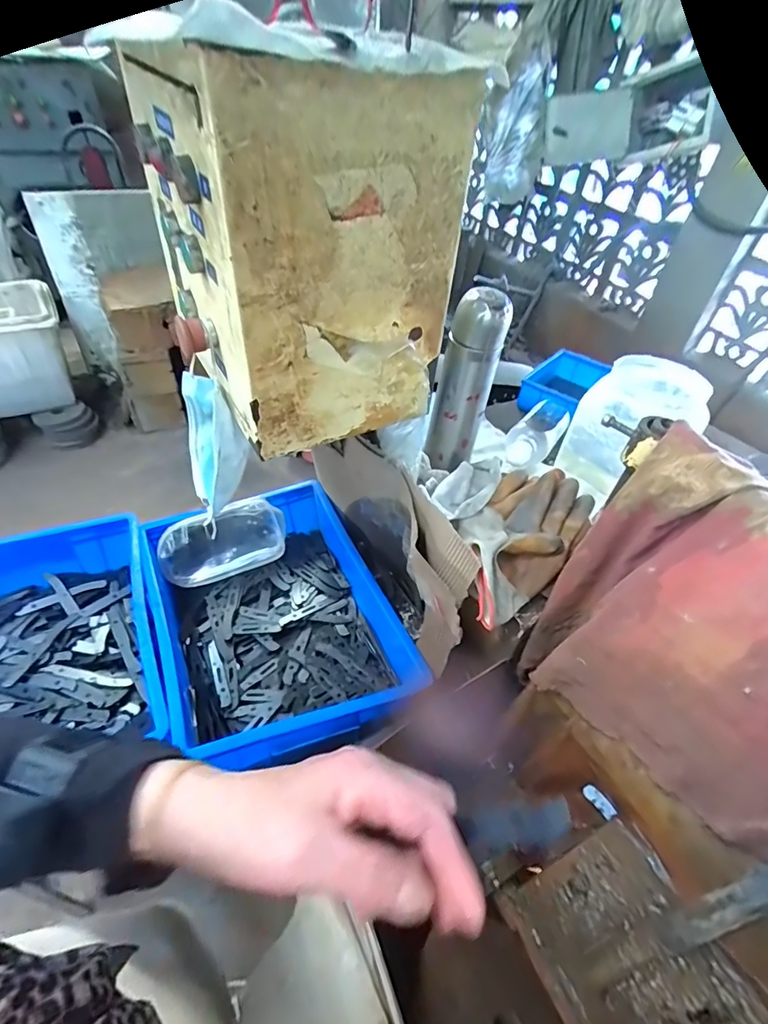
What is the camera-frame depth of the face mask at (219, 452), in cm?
54.2
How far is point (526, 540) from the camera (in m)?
0.510
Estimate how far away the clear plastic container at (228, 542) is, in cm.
78.5
